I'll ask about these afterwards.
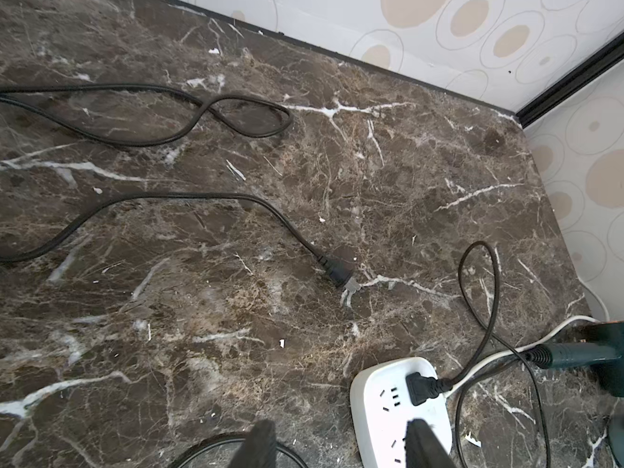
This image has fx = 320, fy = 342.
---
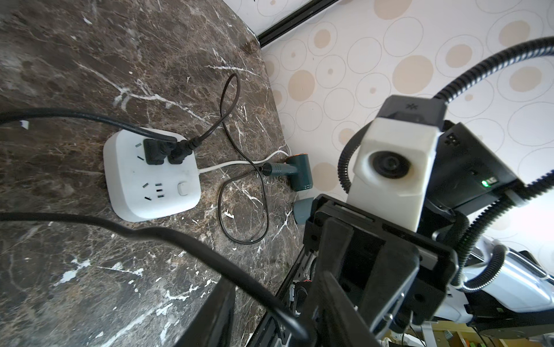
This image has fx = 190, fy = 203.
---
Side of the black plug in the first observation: right.
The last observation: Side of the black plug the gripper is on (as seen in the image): right
